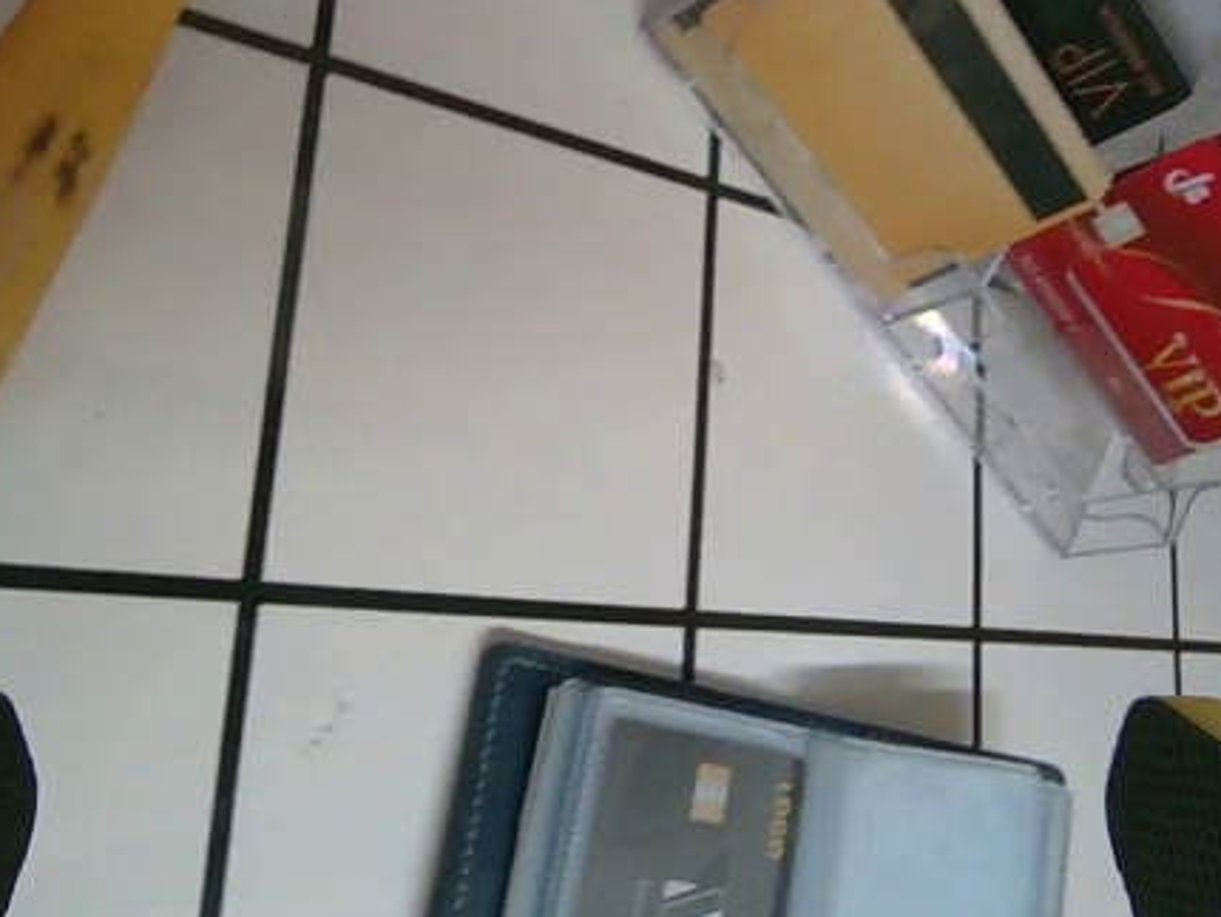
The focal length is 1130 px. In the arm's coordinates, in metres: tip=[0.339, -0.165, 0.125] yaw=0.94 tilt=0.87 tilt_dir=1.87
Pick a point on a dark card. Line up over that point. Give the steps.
Dark card: pixel (682, 878)
Spot straight below the gripper: (170, 654)
Offset right in the picture ≈ 0.099 m
Offset up in the picture ≈ -0.045 m
Picture right, in the arm's axes = (cos(yaw), sin(yaw)) = (cos(0.94), sin(0.94)) = (0.590, 0.808)
Picture up, in the arm's axes = (-sin(yaw), cos(yaw)) = (-0.808, 0.590)
Move = offset right * picture right + offset up * picture up = 0.099 * (0.590, 0.808) + (-0.045) * (-0.808, 0.590) = (0.095, 0.053) m
Target = tip + move = (0.339, -0.165) + (0.095, 0.053) = (0.434, -0.112) m
Distance to move = sqrt(0.095^2 + 0.053^2) = 0.109 m
Lined up to begin with (within 0.02 m)? 0.109 >= 0.02, so no
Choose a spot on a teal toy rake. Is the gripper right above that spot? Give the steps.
Teal toy rake: pixel (78, 109)
Spot straight below the gripper: (170, 654)
Offset right in the picture ≈ -0.027 m
Offset up in the picture ≈ 0.081 m
Picture right, in the arm's axes = (cos(yaw), sin(yaw)) = (cos(0.94), sin(0.94)) = (0.590, 0.808)
Picture up, in the arm's axes = (-sin(yaw), cos(yaw)) = (-0.808, 0.590)
Move = offset right * picture right + offset up * picture up = -0.027 * (0.590, 0.808) + 0.081 * (-0.808, 0.590) = (-0.081, 0.026) m
Target = tip + move = (0.339, -0.165) + (-0.081, 0.026) = (0.258, -0.139) m
Distance to move = sqrt((-0.081)^2 + 0.026^2) = 0.085 m
Lined up (within 0.02 m)? 0.085 >= 0.02, so no
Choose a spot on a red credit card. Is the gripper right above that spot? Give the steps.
Red credit card: pixel (1199, 333)
Spot straight below the gripper: (170, 654)
Offset right in the picture ≈ 0.238 m
Offset up in the picture ≈ 0.073 m
Picture right, in the arm's axes = (cos(yaw), sin(yaw)) = (cos(0.94), sin(0.94)) = (0.590, 0.808)
Picture up, in the arm's axes = (-sin(yaw), cos(yaw)) = (-0.808, 0.590)
Move = offset right * picture right + offset up * picture up = 0.238 * (0.590, 0.808) + 0.073 * (-0.808, 0.590) = (0.081, 0.235) m
Target = tip + move = (0.339, -0.165) + (0.081, 0.235) = (0.420, 0.070) m
Distance to move = sqrt(0.081^2 + 0.235^2) = 0.249 m
Lined up (within 0.02 m)? 0.249 >= 0.02, so no
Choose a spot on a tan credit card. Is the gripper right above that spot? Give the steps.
Tan credit card: pixel (887, 78)
Spot straight below the gripper: (170, 654)
Offset right in the picture ≈ 0.135 m
Offset up in the picture ≈ 0.121 m
Picture right, in the arm's axes = (cos(yaw), sin(yaw)) = (cos(0.94), sin(0.94)) = (0.590, 0.808)
Picture up, in the arm's axes = (-sin(yaw), cos(yaw)) = (-0.808, 0.590)
Move = offset right * picture right + offset up * picture up = 0.135 * (0.590, 0.808) + 0.121 * (-0.808, 0.590) = (-0.018, 0.180) m
Target = tip + move = (0.339, -0.165) + (-0.018, 0.180) = (0.321, 0.015) m
Distance to move = sqrt((-0.018)^2 + 0.180^2) = 0.181 m
Lined up (within 0.02 m)? 0.181 >= 0.02, so no
